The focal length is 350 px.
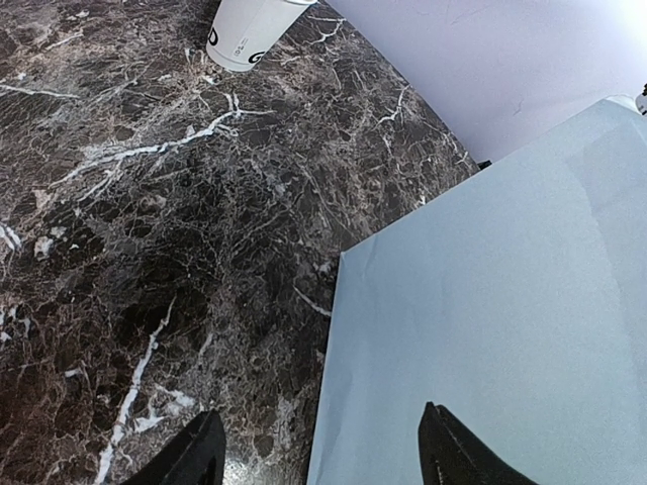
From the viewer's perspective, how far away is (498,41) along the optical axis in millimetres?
506

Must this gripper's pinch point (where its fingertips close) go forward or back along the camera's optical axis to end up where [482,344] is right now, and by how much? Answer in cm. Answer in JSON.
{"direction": "forward", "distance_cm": 6.3}

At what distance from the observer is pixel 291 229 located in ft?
0.980

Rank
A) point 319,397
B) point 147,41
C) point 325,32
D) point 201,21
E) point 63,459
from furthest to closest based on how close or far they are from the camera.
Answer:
point 325,32, point 201,21, point 147,41, point 319,397, point 63,459

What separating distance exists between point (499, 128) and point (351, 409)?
638mm

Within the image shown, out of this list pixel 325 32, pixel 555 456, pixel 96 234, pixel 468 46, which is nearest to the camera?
pixel 555 456

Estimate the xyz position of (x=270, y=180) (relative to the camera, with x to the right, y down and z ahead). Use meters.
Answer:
(-0.040, -0.057, 0.306)

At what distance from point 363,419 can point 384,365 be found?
1.55 inches

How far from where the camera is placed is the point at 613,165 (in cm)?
12.4

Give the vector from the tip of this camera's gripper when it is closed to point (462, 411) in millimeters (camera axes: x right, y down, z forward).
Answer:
(70, 29, 55)

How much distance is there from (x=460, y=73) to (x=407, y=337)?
592 millimetres

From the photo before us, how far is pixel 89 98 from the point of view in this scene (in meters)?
0.228

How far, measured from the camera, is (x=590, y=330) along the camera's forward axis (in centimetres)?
11.0

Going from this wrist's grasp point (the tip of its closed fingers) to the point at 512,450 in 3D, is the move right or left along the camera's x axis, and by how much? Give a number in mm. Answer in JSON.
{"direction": "right", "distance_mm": 84}

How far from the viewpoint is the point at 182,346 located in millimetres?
211

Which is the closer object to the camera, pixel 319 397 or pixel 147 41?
pixel 319 397

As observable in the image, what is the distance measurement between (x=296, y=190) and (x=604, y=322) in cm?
26.6

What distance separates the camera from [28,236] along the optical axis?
0.566 ft

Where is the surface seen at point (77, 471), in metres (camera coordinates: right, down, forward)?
(-0.140, 0.134, 0.139)

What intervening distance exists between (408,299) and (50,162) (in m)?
0.272

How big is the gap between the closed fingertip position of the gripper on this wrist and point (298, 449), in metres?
0.165

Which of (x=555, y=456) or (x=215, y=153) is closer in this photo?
(x=555, y=456)

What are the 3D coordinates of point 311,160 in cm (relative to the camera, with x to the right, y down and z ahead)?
(-0.3, -8.5, 34.6)

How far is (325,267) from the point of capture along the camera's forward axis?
0.997ft

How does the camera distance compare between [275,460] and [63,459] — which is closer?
[63,459]

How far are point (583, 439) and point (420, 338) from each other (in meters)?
0.114

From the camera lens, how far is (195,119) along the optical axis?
28.3cm
